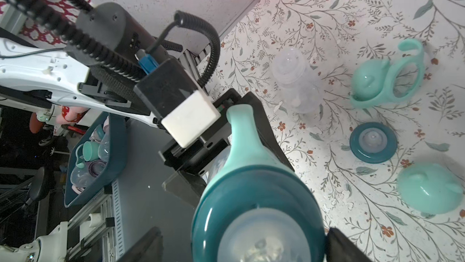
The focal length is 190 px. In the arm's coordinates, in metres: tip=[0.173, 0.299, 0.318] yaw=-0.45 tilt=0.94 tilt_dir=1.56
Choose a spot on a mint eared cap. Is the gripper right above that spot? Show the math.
Mint eared cap: at (429, 188)
Where the gripper would land: (245, 240)
Offset right in the picture ≈ 0.133 m
Offset up in the picture ≈ 0.037 m
Picture right, in the arm's axes = (cos(yaw), sin(yaw)) = (cos(-0.45), sin(-0.45)) = (0.900, -0.435)
Picture up, in the arm's axes = (-sin(yaw), cos(yaw)) = (0.435, 0.900)
Move = offset right · picture right + offset up · picture up = 0.133 · (0.900, -0.435) + 0.037 · (0.435, 0.900) = (0.136, -0.025) m
New position = tip + move = (0.173, 0.299) + (0.136, -0.025) = (0.309, 0.274) m
Length of the move = √(0.136² + (-0.025)²) = 0.138 m
Lined up (within 0.02 m)? 0.138 ≥ 0.02, so no
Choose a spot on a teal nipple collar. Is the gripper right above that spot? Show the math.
Teal nipple collar: at (257, 200)
Where the gripper would land: (245, 240)
Offset right in the picture ≈ 0.016 m
Offset up in the picture ≈ 0.017 m
Picture right, in the arm's axes = (cos(yaw), sin(yaw)) = (cos(-0.45), sin(-0.45)) = (0.900, -0.435)
Picture up, in the arm's axes = (-sin(yaw), cos(yaw)) = (0.435, 0.900)
Move = offset right · picture right + offset up · picture up = 0.016 · (0.900, -0.435) + 0.017 · (0.435, 0.900) = (0.022, 0.008) m
New position = tip + move = (0.173, 0.299) + (0.022, 0.008) = (0.195, 0.307) m
Length of the move = √(0.022² + 0.008²) = 0.023 m
Lined up (within 0.02 m)? 0.023 ≥ 0.02, so no
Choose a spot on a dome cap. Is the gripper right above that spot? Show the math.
Dome cap: at (369, 82)
Where the gripper would land: (245, 240)
Offset right in the picture ≈ 0.096 m
Offset up in the picture ≈ 0.200 m
Picture right, in the arm's axes = (cos(yaw), sin(yaw)) = (cos(-0.45), sin(-0.45)) = (0.900, -0.435)
Picture up, in the arm's axes = (-sin(yaw), cos(yaw)) = (0.435, 0.900)
Move = offset right · picture right + offset up · picture up = 0.096 · (0.900, -0.435) + 0.200 · (0.435, 0.900) = (0.173, 0.138) m
New position = tip + move = (0.173, 0.299) + (0.173, 0.138) = (0.346, 0.437) m
Length of the move = √(0.173² + 0.138²) = 0.221 m
Lined up (within 0.02 m)? 0.221 ≥ 0.02, so no
